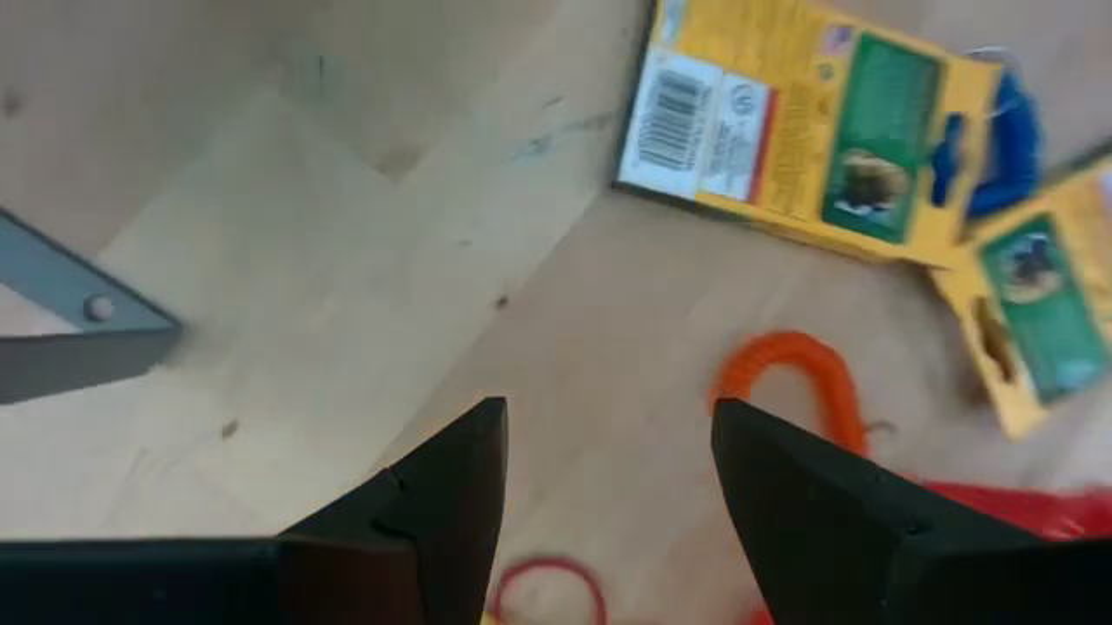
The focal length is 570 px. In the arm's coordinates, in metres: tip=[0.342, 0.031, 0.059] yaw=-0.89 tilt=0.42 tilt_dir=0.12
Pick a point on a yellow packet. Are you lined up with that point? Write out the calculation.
Yellow packet: at (796, 103)
Going straight down, the gripper lands at: (546, 381)
Offset right in the picture: about 0.076 m
Offset up in the picture: about 0.085 m
Picture right, in the arm's axes = (cos(yaw), sin(yaw)) = (cos(-0.89), sin(-0.89)) = (0.629, -0.777)
Picture up, in the arm's axes = (-sin(yaw), cos(yaw)) = (0.777, 0.629)
Move = offset right * picture right + offset up * picture up = 0.076 * (0.629, -0.777) + 0.085 * (0.777, 0.629) = (0.114, -0.006) m
Target = tip + move = (0.342, 0.031) + (0.114, -0.006) = (0.456, 0.025) m
Length of the move = sqrt(0.114^2 + (-0.006)^2) = 0.114 m
Lined up (within 0.02 m)? 0.114 >= 0.02, so no
